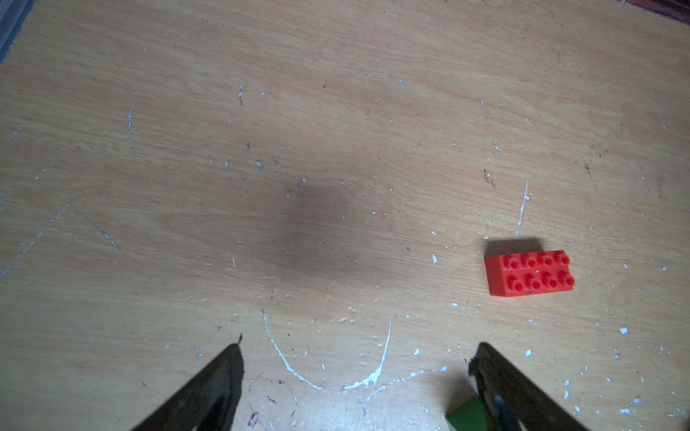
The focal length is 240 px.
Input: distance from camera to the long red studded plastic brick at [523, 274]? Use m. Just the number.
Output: 0.20
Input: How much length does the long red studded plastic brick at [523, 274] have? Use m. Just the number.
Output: 0.07
